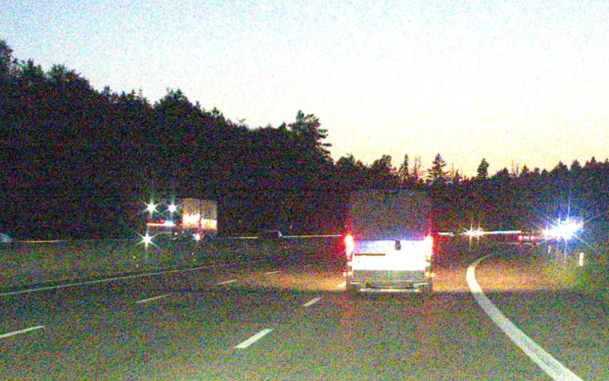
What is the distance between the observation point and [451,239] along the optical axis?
5093cm

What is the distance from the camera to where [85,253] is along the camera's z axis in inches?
2772

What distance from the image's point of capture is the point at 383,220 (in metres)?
51.0

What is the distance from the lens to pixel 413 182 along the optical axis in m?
51.0
